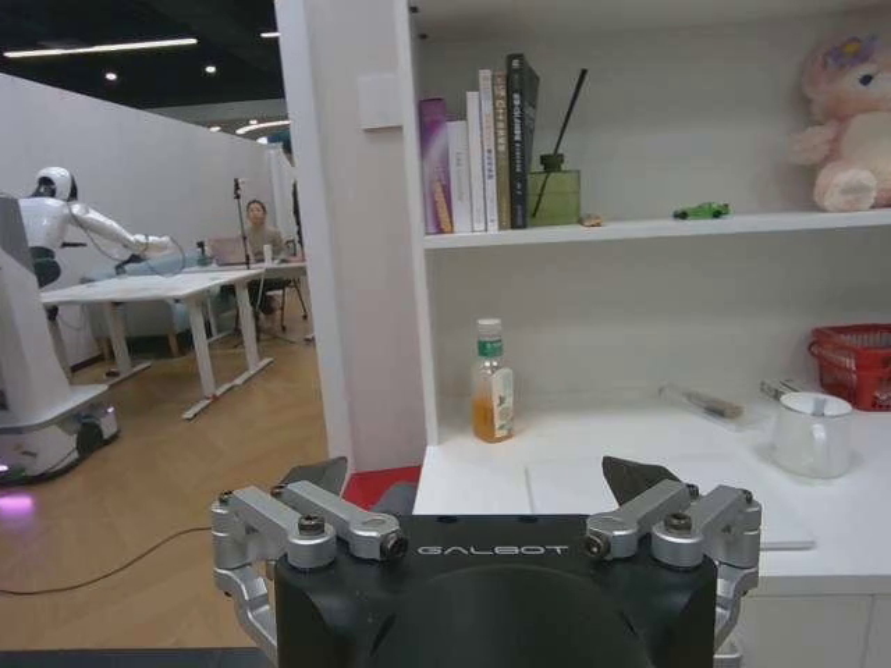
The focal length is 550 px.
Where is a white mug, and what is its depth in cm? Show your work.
Position in the image: (812, 434)
Edges: (810, 476), (815, 392)
Size in pixels = √((815 - 810)² + (476 - 392)²) = 84 px
True size ≈ 11.6 cm
Depth = focal length × true size / size in pixels = 550 × 11.6 / 84 = 76.0 cm
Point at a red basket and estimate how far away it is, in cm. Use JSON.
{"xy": [852, 354], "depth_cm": 92.9}
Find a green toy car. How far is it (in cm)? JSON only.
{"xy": [710, 209], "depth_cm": 86.0}
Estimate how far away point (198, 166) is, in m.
5.28
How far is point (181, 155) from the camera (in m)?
5.10
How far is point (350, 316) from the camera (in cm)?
111.8
